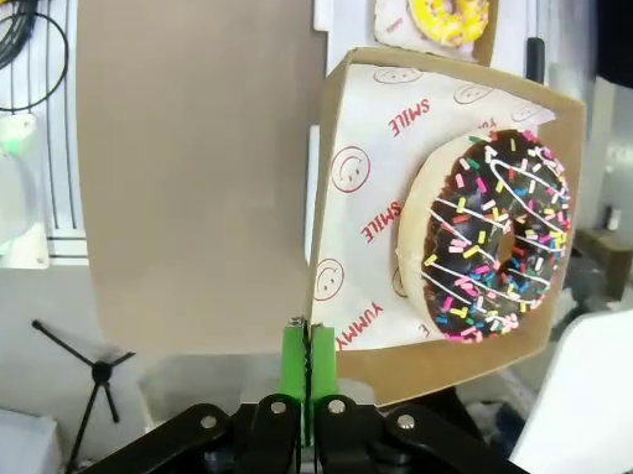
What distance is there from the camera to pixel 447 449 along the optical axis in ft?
0.306

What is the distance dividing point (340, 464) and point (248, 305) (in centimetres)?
46.6

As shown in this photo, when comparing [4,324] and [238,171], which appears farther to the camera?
[4,324]

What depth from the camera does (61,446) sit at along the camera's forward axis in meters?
1.616

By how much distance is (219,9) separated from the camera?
1.369ft

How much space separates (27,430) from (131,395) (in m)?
0.517

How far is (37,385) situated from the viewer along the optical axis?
1.493m

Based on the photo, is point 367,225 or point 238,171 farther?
point 238,171

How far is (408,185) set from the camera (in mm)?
192

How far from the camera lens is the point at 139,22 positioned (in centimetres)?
40.6

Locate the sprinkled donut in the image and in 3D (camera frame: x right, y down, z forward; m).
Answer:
[496, 239], at (0.073, 0.001, 0.174)

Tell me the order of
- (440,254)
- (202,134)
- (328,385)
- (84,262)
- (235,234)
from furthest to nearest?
(84,262), (235,234), (202,134), (440,254), (328,385)

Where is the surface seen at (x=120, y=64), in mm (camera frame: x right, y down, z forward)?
(-204, -182, 418)

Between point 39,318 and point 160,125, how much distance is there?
4.360 feet

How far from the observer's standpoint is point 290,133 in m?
0.479

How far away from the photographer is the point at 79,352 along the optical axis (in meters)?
1.468

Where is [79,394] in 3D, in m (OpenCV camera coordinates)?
(-0.930, 0.633, 1.540)

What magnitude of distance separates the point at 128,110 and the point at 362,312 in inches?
14.18
